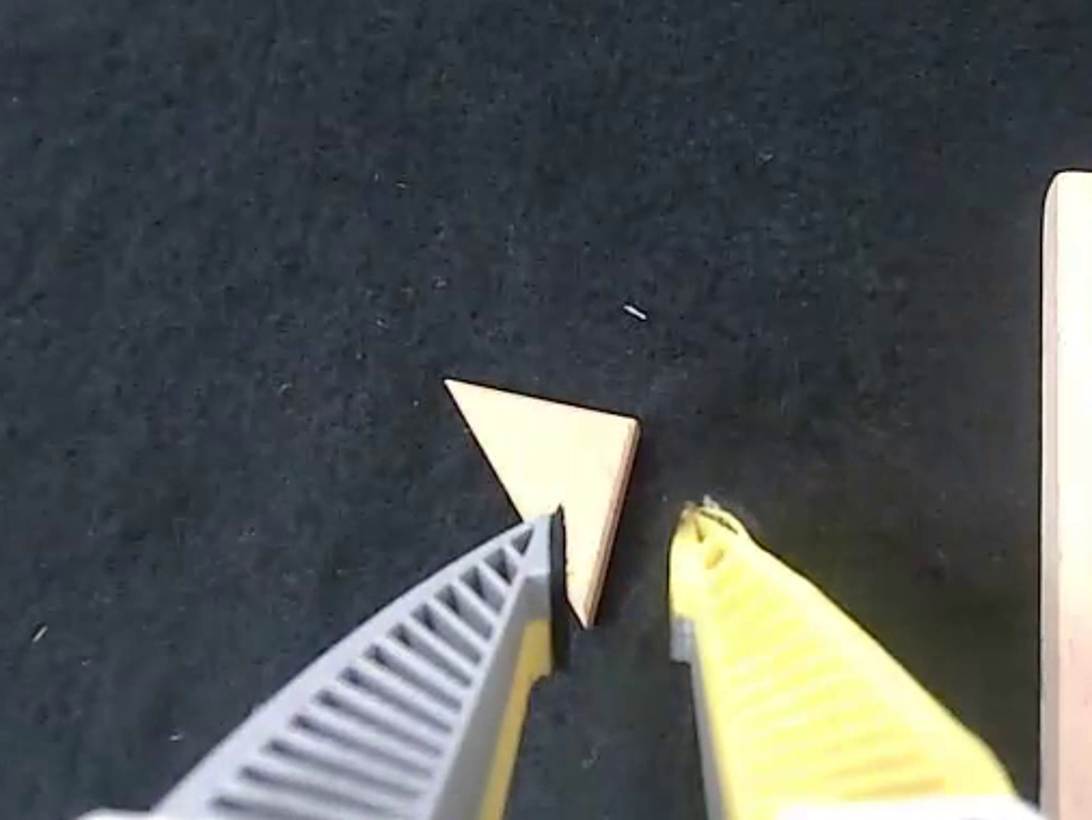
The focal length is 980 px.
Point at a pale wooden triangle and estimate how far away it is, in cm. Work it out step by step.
Location: (553, 462)
Endpoints: (515, 505), (640, 434)
Apparent span = sqrt((640 - 515)**2 + (505 - 434)**2) = 144 px
Actual span ~ 2.4 cm
Distance from the camera = focal length * actual span / apparent span = 980 * 2.4 / 144 = 16.3 cm
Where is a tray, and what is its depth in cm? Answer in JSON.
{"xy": [1075, 508], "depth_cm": 15.2}
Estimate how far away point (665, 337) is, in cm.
17.5
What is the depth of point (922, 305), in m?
0.170
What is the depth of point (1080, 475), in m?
0.153
